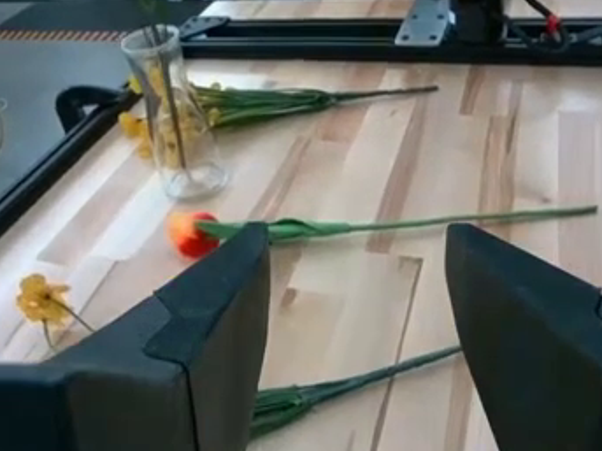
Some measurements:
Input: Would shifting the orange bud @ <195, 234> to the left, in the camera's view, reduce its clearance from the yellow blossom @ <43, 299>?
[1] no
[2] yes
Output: [2] yes
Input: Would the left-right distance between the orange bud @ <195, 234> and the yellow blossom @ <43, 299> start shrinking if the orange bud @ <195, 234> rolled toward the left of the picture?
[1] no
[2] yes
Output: [2] yes
